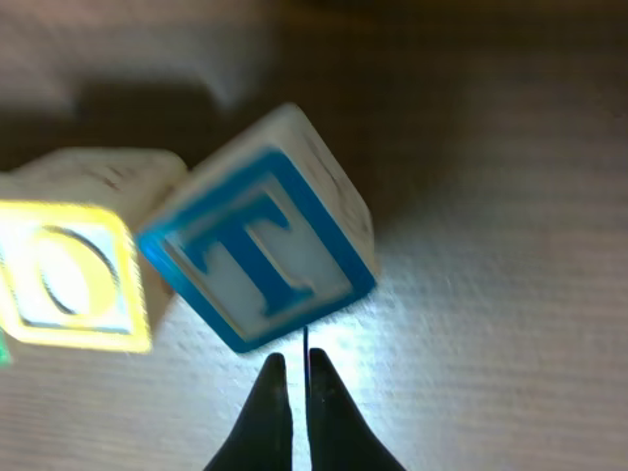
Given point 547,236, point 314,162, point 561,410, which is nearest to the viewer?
point 314,162

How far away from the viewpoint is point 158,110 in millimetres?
88

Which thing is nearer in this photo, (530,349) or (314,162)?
(314,162)

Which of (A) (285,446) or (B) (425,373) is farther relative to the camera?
(B) (425,373)

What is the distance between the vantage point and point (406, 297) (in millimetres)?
105

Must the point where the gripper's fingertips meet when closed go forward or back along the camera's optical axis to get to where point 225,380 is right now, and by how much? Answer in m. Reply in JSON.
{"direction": "forward", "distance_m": 0.027}

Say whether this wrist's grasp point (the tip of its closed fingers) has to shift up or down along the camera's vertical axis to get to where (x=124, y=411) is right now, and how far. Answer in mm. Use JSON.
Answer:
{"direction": "down", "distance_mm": 22}

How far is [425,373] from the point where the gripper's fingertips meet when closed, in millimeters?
42

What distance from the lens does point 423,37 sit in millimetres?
80

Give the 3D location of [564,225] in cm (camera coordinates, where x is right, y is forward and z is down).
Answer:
(5.4, 9.5, -0.2)

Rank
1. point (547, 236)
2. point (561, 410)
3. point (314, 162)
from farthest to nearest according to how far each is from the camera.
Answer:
point (561, 410), point (547, 236), point (314, 162)

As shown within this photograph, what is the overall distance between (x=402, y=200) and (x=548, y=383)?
6.6cm

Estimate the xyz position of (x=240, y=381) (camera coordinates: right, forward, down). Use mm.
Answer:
(-22, 122, 42)

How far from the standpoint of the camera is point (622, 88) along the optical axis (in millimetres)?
82

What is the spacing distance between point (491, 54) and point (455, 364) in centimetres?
7.5

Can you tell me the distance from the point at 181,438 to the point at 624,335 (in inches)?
5.05

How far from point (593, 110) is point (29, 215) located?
104mm

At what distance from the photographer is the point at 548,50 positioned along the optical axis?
0.262ft

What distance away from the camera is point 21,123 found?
91 mm

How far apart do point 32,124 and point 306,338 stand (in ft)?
0.27

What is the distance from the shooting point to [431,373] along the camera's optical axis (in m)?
0.12

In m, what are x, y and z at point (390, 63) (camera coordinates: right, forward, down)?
(0.015, 0.082, -0.033)

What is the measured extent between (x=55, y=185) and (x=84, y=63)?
0.03 metres

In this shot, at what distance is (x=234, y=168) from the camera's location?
0.06 meters

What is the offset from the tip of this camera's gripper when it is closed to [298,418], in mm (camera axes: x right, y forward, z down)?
(2, 31, 20)

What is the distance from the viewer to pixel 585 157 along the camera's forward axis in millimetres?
88

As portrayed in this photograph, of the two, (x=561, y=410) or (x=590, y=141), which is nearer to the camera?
(x=590, y=141)
